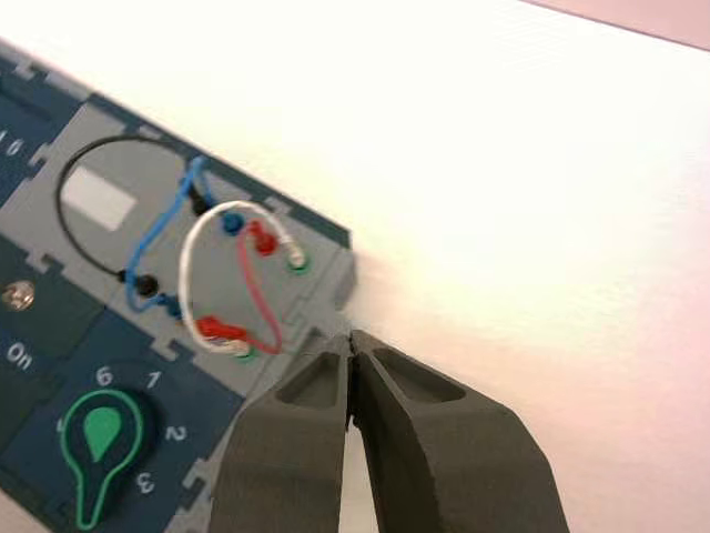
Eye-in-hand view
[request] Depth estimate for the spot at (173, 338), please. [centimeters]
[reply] Approx. 25.8 cm.
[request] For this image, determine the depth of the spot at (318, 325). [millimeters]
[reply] Approx. 259 mm.
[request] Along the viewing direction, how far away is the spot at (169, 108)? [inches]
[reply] Approx. 15.5 in.
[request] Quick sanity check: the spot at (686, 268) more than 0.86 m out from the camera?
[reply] Nope.
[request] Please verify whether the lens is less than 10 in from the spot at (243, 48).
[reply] Nope.
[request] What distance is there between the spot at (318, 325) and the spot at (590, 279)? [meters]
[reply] Approx. 0.212 m.
